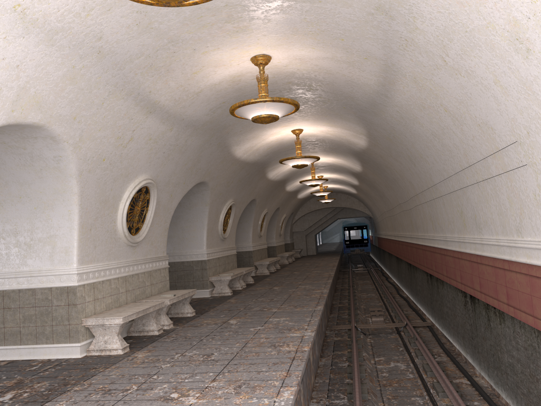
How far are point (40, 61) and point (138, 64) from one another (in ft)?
4.36

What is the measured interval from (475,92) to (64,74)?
4.26 meters

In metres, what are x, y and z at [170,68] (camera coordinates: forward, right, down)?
(6.20, -1.32, -1.77)

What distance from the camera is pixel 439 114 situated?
6.08 meters

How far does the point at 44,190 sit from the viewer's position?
249 inches

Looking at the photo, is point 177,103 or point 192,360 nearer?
point 192,360

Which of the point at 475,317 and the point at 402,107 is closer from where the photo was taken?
the point at 402,107

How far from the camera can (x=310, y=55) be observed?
21.5 feet

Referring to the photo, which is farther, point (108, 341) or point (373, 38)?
point (108, 341)

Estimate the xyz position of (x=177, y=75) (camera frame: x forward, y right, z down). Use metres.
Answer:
(6.47, -1.28, -1.75)

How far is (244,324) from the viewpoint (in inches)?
314

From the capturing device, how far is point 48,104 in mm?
5053

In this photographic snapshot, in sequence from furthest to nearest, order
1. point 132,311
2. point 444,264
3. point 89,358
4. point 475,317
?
point 444,264, point 475,317, point 132,311, point 89,358

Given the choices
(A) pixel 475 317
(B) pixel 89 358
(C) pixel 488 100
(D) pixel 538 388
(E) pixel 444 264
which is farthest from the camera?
(E) pixel 444 264

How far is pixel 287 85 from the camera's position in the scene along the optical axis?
804 centimetres

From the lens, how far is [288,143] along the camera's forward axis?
42.3 feet

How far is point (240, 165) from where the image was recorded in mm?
12560

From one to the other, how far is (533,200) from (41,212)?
6057 millimetres

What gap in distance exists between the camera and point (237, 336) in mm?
7020

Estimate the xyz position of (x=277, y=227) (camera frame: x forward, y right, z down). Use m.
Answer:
(24.50, 0.35, 1.26)

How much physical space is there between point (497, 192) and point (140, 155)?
5.20 m

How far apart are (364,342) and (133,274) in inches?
214

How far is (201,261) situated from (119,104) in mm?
6894
